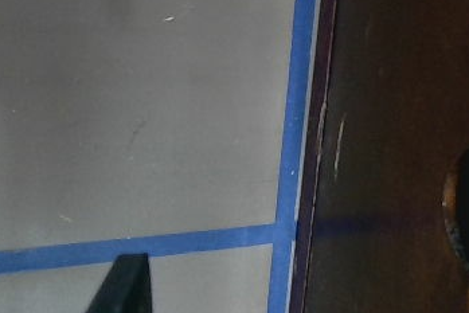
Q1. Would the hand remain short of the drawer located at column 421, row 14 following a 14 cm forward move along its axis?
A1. No

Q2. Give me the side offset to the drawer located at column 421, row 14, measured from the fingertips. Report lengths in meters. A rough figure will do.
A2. 0.03 to the right

